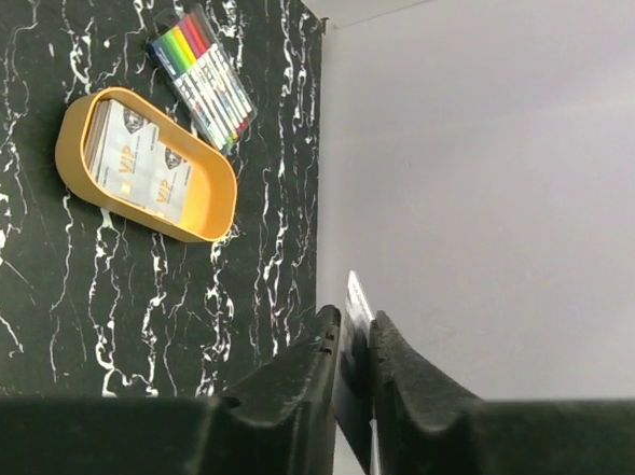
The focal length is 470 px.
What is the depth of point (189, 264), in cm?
53.2
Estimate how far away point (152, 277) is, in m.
0.484
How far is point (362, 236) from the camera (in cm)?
80.6
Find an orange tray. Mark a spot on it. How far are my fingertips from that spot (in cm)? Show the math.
Where the fingertips would meet: pixel (352, 318), depth ≈ 14.9 cm
Orange tray: pixel (208, 214), depth ≈ 54.1 cm
Forward = object depth - fingertip depth = 54.1 - 14.9 = 39.2 cm
Right of the fingertips ≈ -17.4 cm
Down from the fingertips ≈ -7.4 cm
Total distance = √(forward² + right² + down²) = √(39.2² + (-17.4)² + (-7.4)²) = 43.5 cm
